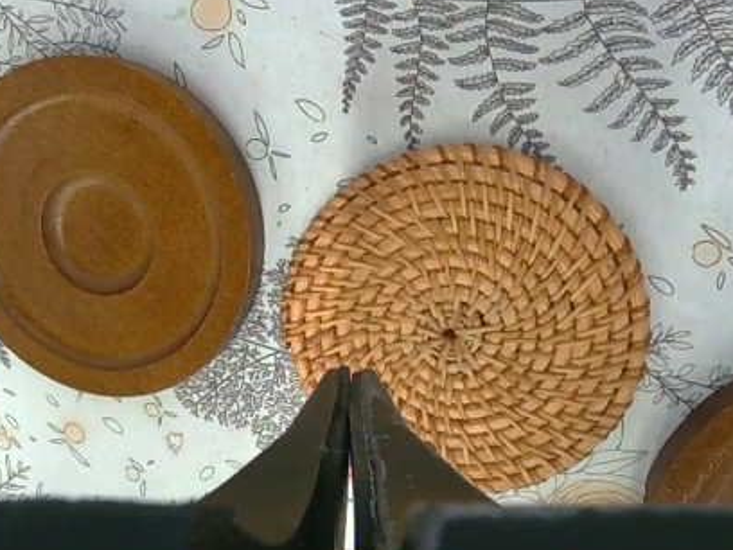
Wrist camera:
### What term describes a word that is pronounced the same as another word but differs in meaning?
Such a word is called a homophone.

### Distance between the woven coaster at <468, 306> and the point at <367, 69> please
Around 0.073 m.

### the depth at the woven coaster at <468, 306>?
Around 0.205 m.

### What's the distance to the point at <556, 448> from the camera position?
Around 0.208 m.

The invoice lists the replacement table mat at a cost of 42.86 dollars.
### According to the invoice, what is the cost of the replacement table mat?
The replacement table mat costs 42.86 dollars.

### depth from camera for the point at <460, 274>
Around 0.203 m.

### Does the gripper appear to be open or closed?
Closed

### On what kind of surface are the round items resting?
A white surface with a plant pattern

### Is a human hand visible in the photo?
No, it is not.

